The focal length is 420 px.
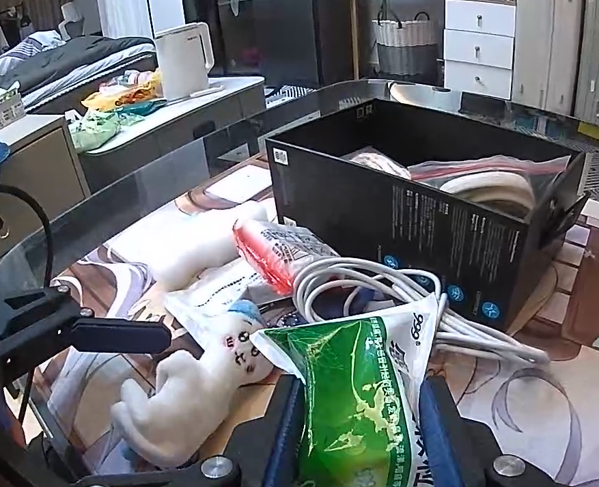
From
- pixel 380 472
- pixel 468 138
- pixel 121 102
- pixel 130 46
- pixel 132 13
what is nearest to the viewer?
pixel 380 472

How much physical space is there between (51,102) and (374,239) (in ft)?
5.89

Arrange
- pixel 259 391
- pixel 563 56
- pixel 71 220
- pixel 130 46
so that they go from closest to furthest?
pixel 259 391
pixel 71 220
pixel 563 56
pixel 130 46

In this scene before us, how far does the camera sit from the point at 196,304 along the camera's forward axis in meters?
0.25

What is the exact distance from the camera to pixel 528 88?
1.62 metres

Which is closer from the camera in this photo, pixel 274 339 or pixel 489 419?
pixel 274 339

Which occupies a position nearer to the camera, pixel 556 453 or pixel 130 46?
pixel 556 453

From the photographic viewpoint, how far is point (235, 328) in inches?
7.59

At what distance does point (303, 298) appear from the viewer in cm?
20.1

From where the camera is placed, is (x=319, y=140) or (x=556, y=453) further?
(x=319, y=140)

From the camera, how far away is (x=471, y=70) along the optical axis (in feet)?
5.82

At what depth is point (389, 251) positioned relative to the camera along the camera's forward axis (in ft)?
0.76

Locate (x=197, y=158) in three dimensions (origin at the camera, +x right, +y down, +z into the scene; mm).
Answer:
(-120, -99, 475)

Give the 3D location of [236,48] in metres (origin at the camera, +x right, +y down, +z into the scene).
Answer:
(-0.480, -1.379, 2.733)

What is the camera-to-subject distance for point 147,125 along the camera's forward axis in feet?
3.30

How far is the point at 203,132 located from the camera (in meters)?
1.10

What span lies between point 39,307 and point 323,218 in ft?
0.58

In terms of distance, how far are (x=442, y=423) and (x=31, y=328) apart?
18.8 centimetres

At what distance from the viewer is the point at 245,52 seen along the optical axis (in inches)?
106.35

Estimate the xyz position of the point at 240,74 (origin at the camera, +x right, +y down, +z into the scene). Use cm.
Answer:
(-45.0, -121.6, 284.3)

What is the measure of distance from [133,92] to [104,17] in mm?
2677

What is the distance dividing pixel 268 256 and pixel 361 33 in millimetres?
2407

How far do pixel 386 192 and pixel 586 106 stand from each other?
1.82 meters
